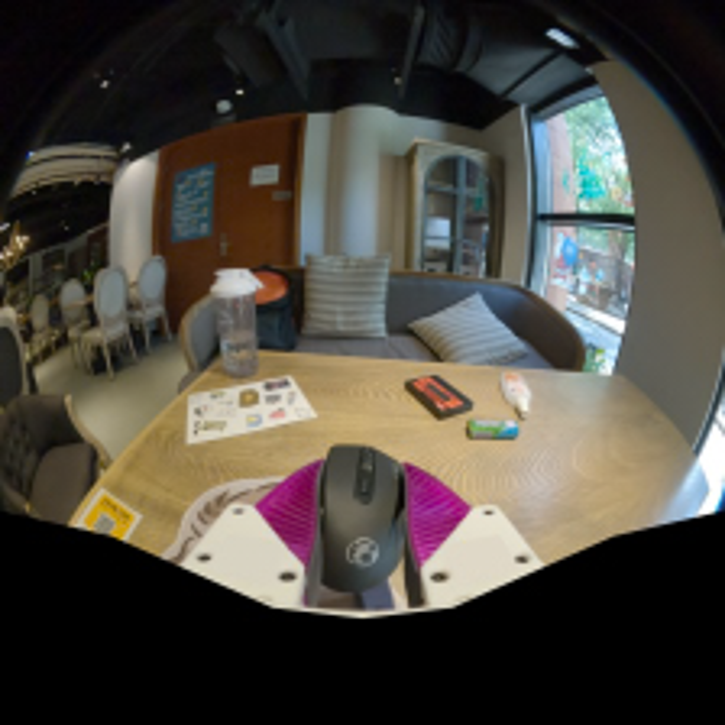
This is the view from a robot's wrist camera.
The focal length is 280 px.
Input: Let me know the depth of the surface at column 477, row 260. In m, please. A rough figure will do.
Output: 2.4
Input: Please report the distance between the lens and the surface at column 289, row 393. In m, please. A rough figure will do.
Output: 0.5
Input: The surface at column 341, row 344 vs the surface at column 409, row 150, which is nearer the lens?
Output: surface at column 341, row 344
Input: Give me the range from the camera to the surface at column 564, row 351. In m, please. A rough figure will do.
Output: 1.1
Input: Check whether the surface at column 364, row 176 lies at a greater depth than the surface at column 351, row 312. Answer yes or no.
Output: yes
